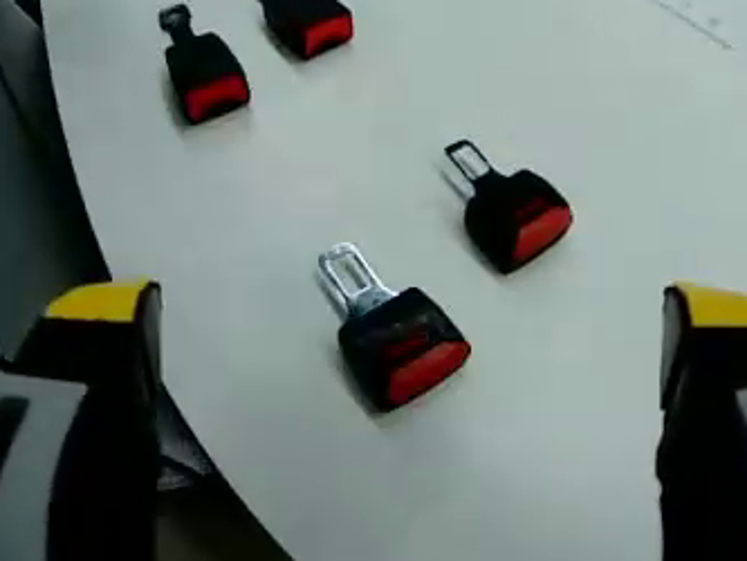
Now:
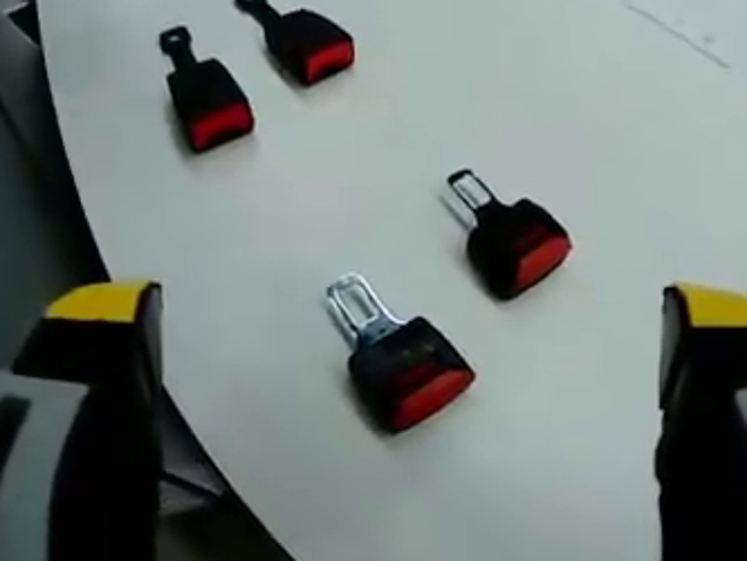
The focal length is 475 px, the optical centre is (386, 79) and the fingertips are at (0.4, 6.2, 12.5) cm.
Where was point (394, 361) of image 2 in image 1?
[386, 334]
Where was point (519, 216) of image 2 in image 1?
[518, 187]
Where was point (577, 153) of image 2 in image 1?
[578, 127]
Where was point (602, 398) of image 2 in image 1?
[603, 375]
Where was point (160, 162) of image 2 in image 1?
[156, 135]
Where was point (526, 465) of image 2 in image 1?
[523, 445]
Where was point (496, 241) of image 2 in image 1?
[494, 212]
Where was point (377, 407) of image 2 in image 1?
[369, 382]
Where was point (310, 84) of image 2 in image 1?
[308, 58]
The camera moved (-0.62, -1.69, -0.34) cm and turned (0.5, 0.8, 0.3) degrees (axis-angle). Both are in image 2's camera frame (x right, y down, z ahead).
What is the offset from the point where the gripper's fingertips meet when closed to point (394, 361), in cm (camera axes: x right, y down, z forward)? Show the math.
Match in image 1: (386, 334)
Lens distortion: too large to triangulate
Depth by eye: about 19.6 cm
Right of the camera: about 0.4 cm
Down from the camera: about 13.4 cm
From the fingertips = (right, down, depth) - fingertips = (0.4, 13.4, 19.6) - (0.4, 6.2, 12.5) = (0.0, 7.2, 7.1) cm
If I closed now, would that point be between the fingertips? no
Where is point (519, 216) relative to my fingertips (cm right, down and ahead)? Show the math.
Match in image 1: (518, 187)
Lens distortion: too large to triangulate
Depth by eye: about 26.4 cm
Right of the camera: about 7.8 cm
Down from the camera: about 8.1 cm
From the fingertips = (right, down, depth) - fingertips = (7.8, 8.1, 26.4) - (0.4, 6.2, 12.5) = (7.4, 1.9, 13.9) cm
If I closed now, would that point be between the fingertips? no
